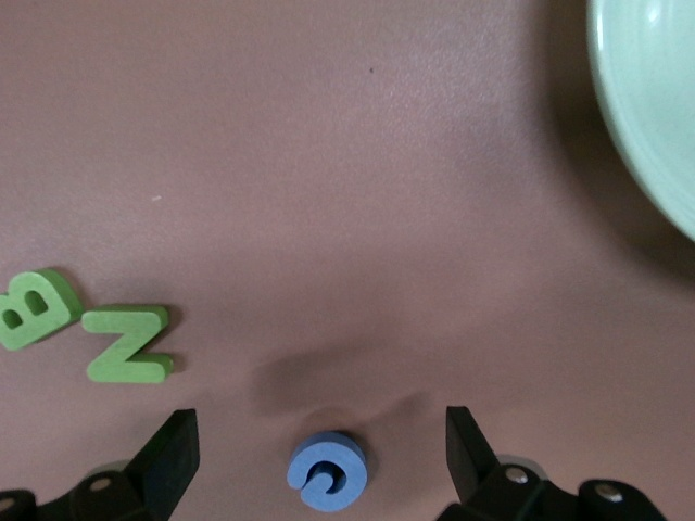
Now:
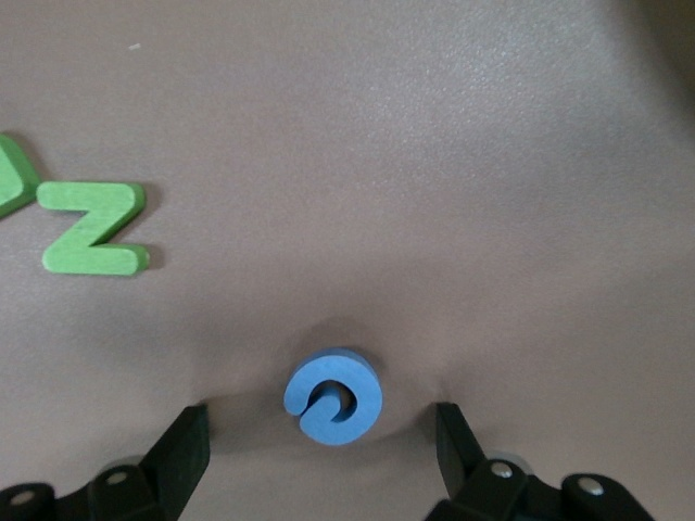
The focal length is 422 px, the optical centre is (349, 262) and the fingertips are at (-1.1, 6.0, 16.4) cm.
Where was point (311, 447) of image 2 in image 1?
[311, 511]
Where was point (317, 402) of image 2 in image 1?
[314, 478]
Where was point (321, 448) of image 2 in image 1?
[320, 511]
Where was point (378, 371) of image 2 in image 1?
[364, 449]
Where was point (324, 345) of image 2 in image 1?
[318, 430]
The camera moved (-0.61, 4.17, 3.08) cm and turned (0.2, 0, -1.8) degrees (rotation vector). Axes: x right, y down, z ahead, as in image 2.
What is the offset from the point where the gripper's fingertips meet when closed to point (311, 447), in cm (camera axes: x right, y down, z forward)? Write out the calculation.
Match in image 1: (311, 511)
Lens distortion: small
With the camera's turn undone = (311, 511) rotated by (-0.2, 0, 1.8) degrees = (303, 512)
Parallax in y = 512 - 447 = 65 px
Pixels from centre = 512 - 262 = 250 px
Depth = (focal length * move down - pixels from centre * move ahead) / parallax = (422 * 4.17 - 250 * 3.08) / 65 = (1759.74 - 770) / 65 = 989.74 / 65 = 15.2 cm
Right of the camera = (x - centre x) * depth / focal length = (311 - 349) * 15.2 / 422 = -1.4 cm
Down from the camera = (y - centre y) * depth / focal length = (447 - 262) * 15.2 / 422 = 6.7 cm
Offset = (right, down, depth) - fingertips = (-1.4, 6.7, 15.2) - (-1.1, 6.0, 16.4) = (-0.3, 0.7, -1.2) cm
If I closed now, would that point be between the fingertips? yes
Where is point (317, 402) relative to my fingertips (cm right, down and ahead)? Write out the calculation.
Match in image 1: (314, 478)
Lens distortion: small
With the camera's turn undone = (314, 478) rotated by (-0.2, 0, 1.8) degrees = (307, 479)
Parallax in y = 479 - 402 = 77 px
Pixels from centre = 479 - 262 = 217 px
Depth = (focal length * move down - pixels from centre * move ahead) / parallax = (422 * 4.17 - 217 * 3.08) / 77 = (1759.74 - 668.36) / 77 = 1091.38 / 77 = 14.2 cm
Right of the camera = (x - centre x) * depth / focal length = (317 - 349) * 14.2 / 422 = -1.1 cm
Down from the camera = (y - centre y) * depth / focal length = (402 - 262) * 14.2 / 422 = 4.7 cm
Offset = (right, down, depth) - fingertips = (-1.1, 4.7, 14.2) - (-1.1, 6.0, 16.4) = (0.0, -1.3, -2.2) cm
If I closed now, would that point be between the fingertips? maybe
